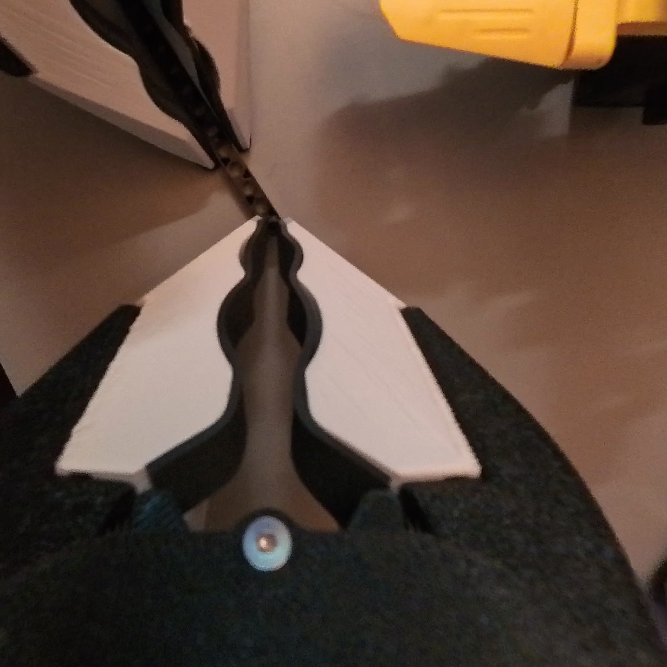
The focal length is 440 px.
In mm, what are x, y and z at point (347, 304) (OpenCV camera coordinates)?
(2, -8, 98)

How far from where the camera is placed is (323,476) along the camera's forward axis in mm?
80

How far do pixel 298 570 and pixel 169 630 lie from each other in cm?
1.5

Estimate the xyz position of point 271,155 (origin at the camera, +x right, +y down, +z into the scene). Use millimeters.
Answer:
(-24, -67, 151)

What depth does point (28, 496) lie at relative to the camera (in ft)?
0.195

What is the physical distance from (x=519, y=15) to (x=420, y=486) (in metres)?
0.089

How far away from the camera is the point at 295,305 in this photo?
0.370ft

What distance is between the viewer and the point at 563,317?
0.188m

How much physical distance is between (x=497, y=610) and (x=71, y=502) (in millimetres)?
54

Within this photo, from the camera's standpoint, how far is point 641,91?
0.467 feet

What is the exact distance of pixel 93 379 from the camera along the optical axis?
0.246 ft

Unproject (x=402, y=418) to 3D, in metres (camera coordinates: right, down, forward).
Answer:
(0.010, 0.013, 0.077)

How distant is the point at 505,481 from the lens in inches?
2.78

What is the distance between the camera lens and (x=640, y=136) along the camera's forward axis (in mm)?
168

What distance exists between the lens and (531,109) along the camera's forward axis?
159 millimetres
